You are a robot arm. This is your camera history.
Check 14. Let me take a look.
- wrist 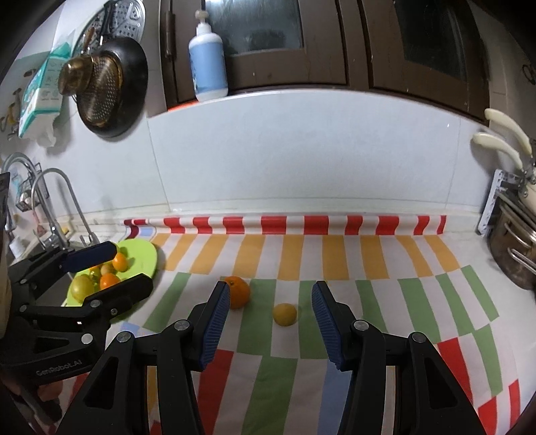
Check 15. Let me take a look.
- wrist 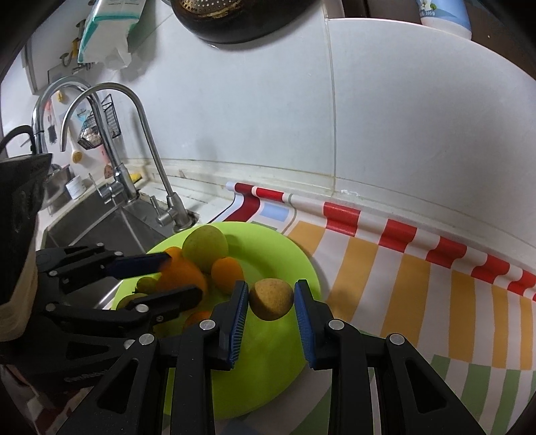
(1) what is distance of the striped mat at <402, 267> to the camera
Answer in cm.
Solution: The camera depth at the striped mat at <402, 267> is 19.0 cm.
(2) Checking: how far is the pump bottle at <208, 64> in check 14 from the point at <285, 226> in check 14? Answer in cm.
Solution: The segment joining the pump bottle at <208, 64> in check 14 and the point at <285, 226> in check 14 has a length of 32.0 cm.
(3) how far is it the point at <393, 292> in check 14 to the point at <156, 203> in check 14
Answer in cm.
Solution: Going straight from the point at <393, 292> in check 14 to the point at <156, 203> in check 14 covers 47.8 cm.
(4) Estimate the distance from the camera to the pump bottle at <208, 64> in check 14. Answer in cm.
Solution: Relative to the camera, the pump bottle at <208, 64> in check 14 sits at a depth of 24.6 cm.
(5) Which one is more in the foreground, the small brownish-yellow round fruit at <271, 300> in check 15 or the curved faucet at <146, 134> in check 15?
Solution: Depth-wise, of the small brownish-yellow round fruit at <271, 300> in check 15 and the curved faucet at <146, 134> in check 15, the nearer is the small brownish-yellow round fruit.
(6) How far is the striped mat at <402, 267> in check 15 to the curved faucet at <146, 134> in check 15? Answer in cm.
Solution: From the striped mat at <402, 267> in check 15 to the curved faucet at <146, 134> in check 15 it is 35.7 cm.
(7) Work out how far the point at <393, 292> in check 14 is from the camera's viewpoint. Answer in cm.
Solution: Along the camera's viewing axis, the point at <393, 292> in check 14 is 23.9 cm out.
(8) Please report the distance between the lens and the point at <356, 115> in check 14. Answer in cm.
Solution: The distance between the lens and the point at <356, 115> in check 14 is 26.5 cm.
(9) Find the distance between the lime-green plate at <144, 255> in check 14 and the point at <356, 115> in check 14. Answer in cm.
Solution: Straight-line distance, the lime-green plate at <144, 255> in check 14 to the point at <356, 115> in check 14: 43.9 cm.
